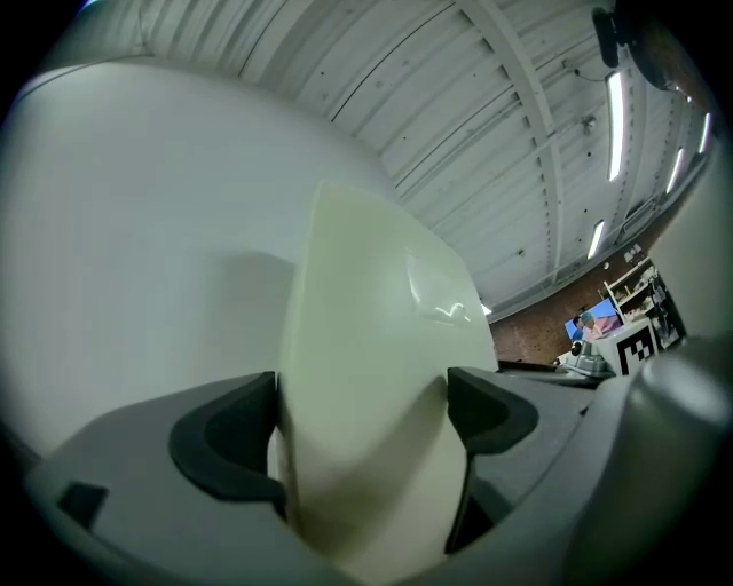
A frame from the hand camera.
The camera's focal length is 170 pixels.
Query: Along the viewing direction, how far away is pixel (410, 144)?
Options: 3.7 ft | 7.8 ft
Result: 3.7 ft
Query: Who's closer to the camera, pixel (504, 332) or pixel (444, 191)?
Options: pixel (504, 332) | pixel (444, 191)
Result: pixel (444, 191)
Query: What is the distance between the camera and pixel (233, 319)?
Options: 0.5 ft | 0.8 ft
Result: 0.5 ft
